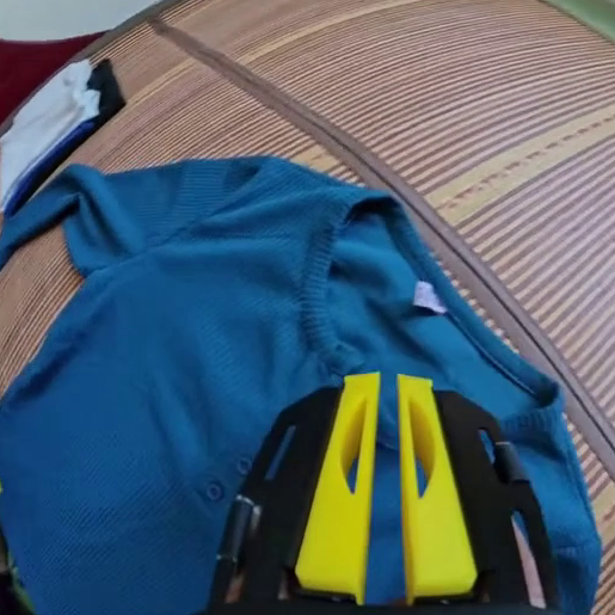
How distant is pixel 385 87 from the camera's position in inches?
15.57

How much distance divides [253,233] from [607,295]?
13.26 inches

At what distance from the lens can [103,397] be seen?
300 mm

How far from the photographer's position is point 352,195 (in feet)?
0.964

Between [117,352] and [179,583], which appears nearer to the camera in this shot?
[179,583]

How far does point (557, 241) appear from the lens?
263 mm

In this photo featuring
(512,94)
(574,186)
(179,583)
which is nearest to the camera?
(179,583)

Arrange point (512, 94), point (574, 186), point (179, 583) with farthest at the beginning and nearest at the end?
1. point (512, 94)
2. point (574, 186)
3. point (179, 583)

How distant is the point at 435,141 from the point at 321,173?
13.1 cm

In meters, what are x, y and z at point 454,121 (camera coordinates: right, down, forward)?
(0.156, -0.228, 0.345)

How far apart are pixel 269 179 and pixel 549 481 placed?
36.9cm

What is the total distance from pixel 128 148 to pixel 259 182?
1.022 feet

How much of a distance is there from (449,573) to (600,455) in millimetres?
259

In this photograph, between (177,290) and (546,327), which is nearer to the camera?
(546,327)

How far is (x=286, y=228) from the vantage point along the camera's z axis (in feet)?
0.990

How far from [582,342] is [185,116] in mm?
589

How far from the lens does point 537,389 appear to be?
0.213m

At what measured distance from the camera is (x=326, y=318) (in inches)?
10.66

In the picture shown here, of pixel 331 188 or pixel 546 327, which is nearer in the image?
pixel 546 327

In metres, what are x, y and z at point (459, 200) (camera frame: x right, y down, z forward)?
(0.141, -0.111, 0.302)

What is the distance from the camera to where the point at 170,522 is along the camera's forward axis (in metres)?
0.244

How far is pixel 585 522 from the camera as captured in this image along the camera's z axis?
154 millimetres

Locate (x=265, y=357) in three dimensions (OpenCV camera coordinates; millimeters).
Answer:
(-34, 38, 266)
